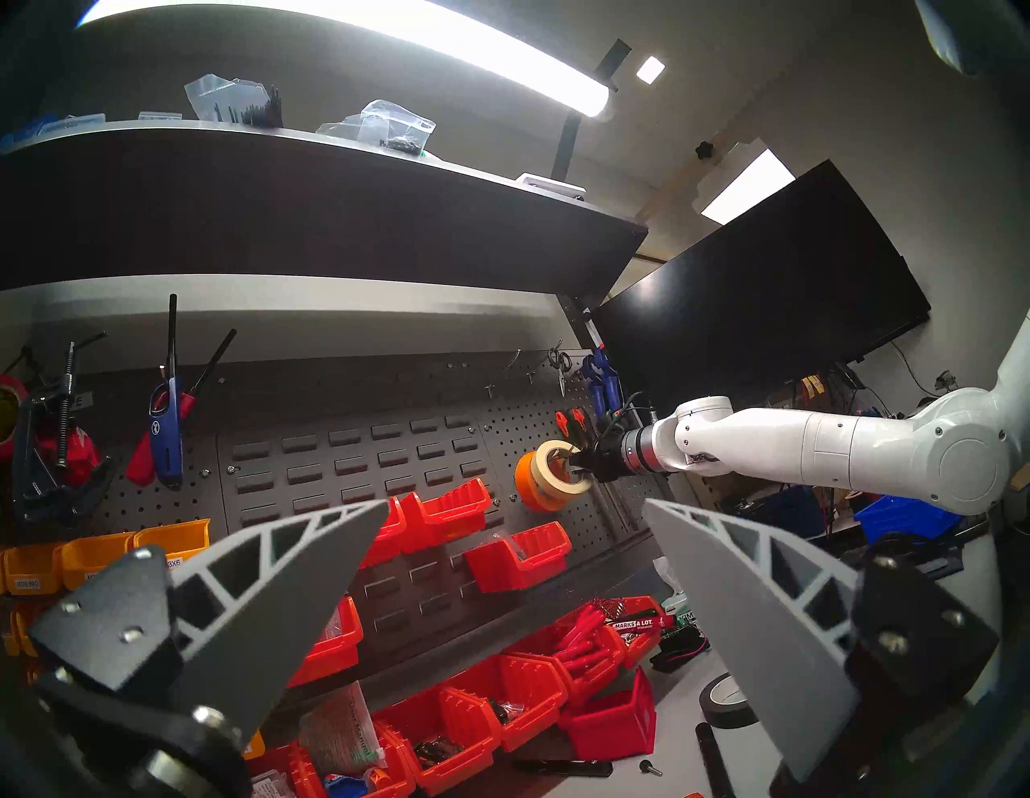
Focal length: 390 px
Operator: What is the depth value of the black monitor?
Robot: 678 millimeters
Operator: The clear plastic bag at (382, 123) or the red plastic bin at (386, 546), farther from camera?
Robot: the clear plastic bag
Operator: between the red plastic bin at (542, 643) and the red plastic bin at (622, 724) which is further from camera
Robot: the red plastic bin at (542, 643)
